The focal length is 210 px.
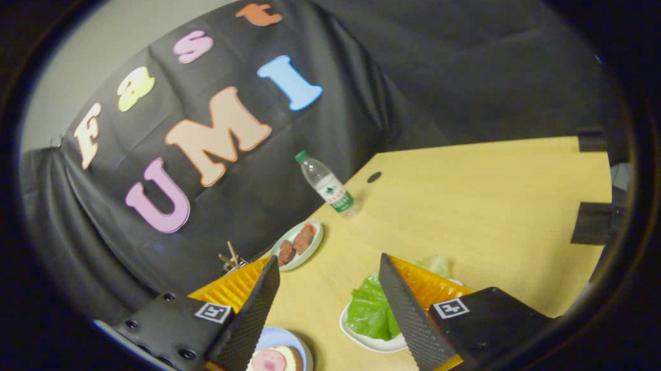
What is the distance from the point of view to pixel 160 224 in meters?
0.67

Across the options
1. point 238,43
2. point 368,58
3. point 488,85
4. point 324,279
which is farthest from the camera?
point 368,58

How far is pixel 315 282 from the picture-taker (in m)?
0.40

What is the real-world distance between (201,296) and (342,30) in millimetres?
1365

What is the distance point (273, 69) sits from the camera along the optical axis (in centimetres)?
83.0

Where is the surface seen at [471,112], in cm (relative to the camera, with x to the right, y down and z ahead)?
(66.9, -39.1, 77.4)

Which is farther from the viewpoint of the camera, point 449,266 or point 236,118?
point 236,118

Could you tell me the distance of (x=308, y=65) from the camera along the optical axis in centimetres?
88.7

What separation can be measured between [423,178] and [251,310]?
0.49m

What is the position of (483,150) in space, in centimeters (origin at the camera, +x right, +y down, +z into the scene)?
(36.7, -9.4, 40.0)

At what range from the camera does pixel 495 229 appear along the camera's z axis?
224mm

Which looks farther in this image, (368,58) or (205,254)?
(368,58)

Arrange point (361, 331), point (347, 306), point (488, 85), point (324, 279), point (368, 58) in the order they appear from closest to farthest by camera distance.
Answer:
point (361, 331) → point (347, 306) → point (324, 279) → point (488, 85) → point (368, 58)

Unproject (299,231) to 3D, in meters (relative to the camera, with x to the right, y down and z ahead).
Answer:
(-0.098, 0.168, 0.651)

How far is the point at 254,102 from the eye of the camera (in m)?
0.81

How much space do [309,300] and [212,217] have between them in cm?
61.3

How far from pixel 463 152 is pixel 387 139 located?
564 mm

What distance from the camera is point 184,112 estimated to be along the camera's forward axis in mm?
695

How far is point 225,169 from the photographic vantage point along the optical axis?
2.553ft

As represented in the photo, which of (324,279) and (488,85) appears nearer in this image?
(324,279)

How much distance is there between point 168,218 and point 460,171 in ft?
3.41

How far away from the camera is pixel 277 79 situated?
840mm

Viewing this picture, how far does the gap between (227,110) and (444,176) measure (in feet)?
2.81
